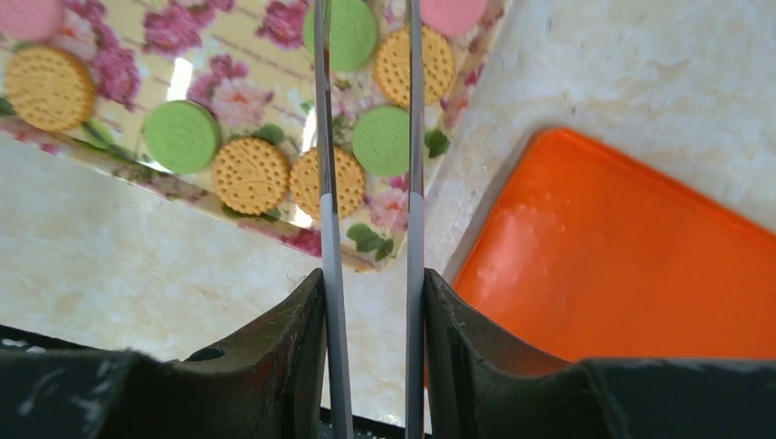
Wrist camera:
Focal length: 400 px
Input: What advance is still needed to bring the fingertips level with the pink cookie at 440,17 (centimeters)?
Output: 16.5
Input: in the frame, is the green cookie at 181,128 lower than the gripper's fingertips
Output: no
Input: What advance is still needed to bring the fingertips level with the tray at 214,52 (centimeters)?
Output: 15.4
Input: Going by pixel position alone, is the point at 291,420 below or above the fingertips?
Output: below
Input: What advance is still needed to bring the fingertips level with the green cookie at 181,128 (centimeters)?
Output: 12.0
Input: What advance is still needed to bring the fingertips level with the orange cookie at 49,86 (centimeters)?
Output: 13.1
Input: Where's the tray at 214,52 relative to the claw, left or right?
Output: left
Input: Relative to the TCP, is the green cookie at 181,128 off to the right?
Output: no
